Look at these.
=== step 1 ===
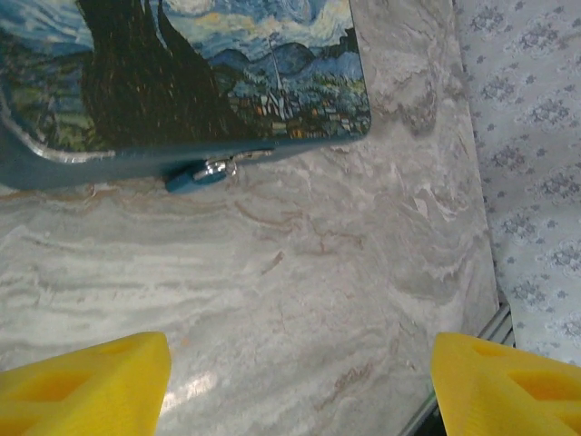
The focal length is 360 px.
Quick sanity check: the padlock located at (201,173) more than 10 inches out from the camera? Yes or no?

No

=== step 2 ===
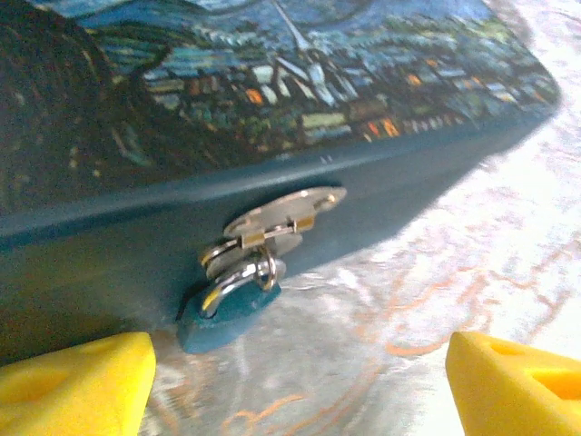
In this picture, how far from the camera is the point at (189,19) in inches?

2.5 inches

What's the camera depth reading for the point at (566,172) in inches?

8.5 inches

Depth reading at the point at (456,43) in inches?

3.3 inches

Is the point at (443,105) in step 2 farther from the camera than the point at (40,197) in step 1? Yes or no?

No

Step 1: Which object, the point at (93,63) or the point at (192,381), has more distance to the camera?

The point at (192,381)

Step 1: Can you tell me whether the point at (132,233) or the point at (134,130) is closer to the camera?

The point at (134,130)

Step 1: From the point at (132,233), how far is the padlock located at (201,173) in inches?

1.9 inches

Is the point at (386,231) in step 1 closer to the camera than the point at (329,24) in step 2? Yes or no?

No

